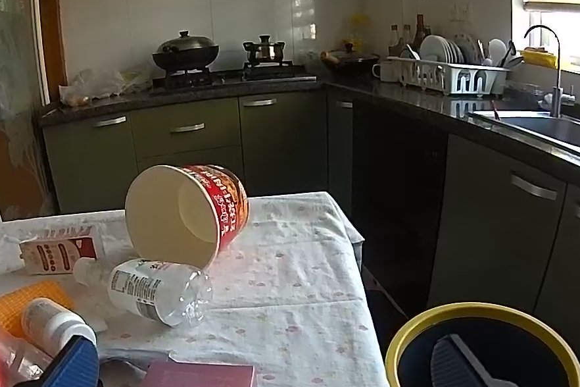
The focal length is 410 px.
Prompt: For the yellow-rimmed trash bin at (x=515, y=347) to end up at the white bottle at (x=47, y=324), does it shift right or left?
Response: Left

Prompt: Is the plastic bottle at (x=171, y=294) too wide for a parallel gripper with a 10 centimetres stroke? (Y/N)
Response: N

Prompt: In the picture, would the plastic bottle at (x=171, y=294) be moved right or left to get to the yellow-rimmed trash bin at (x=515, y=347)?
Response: Right

